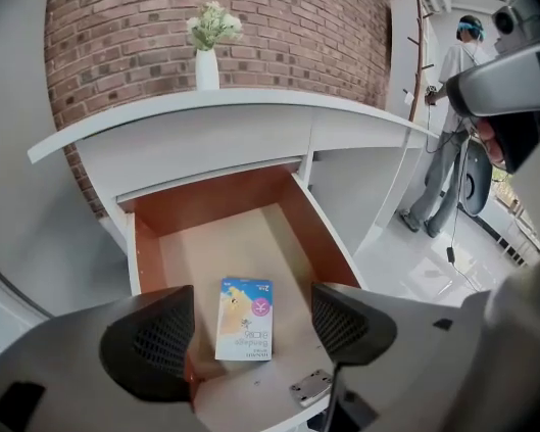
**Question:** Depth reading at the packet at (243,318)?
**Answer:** 8.6 inches

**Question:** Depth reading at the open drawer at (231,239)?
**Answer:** 11.7 inches

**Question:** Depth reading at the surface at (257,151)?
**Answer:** 8.0 inches

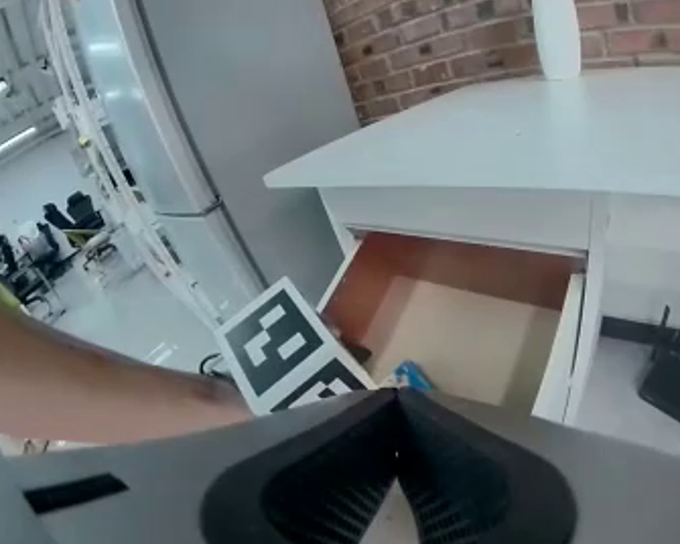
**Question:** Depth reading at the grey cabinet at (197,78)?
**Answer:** 21.6 inches

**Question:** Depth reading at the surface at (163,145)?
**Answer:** 21.7 inches

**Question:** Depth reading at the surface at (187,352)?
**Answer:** 70.4 inches

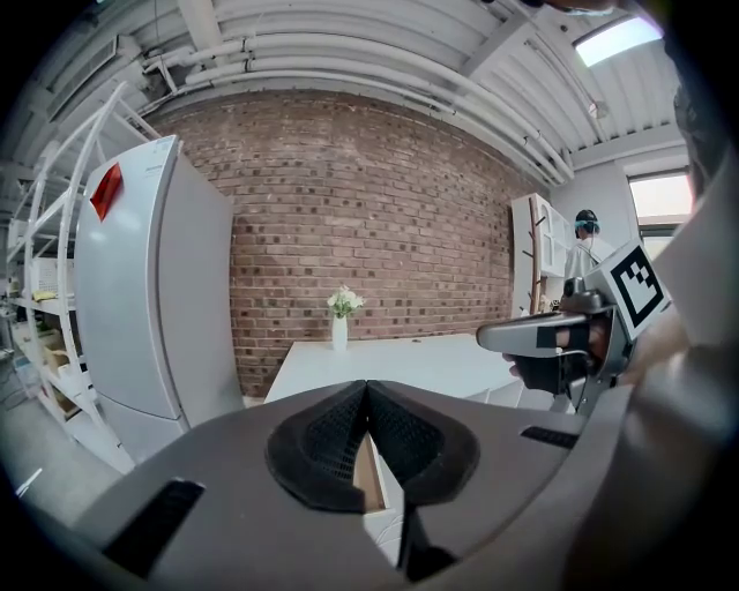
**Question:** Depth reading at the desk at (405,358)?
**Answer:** 32.1 inches

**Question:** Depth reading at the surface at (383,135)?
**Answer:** 37.9 inches

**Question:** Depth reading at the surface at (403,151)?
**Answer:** 39.7 inches

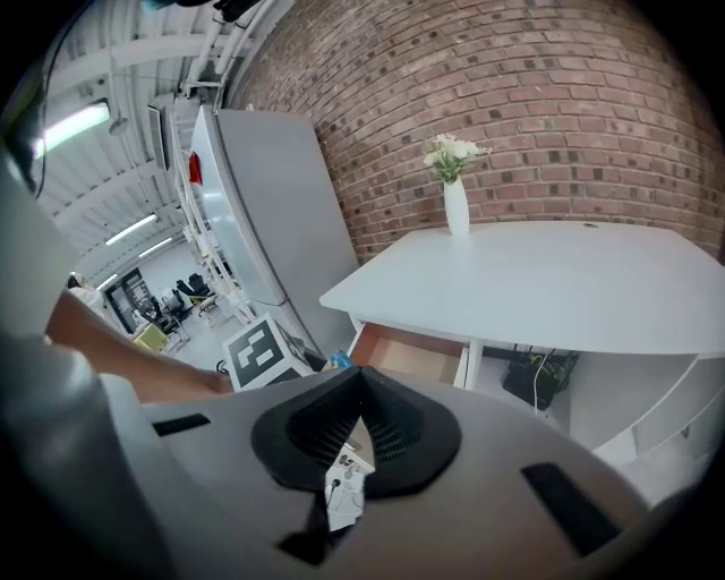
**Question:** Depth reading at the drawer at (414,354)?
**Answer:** 18.3 inches

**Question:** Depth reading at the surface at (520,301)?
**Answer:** 8.1 inches

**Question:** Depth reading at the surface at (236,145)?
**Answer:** 17.5 inches

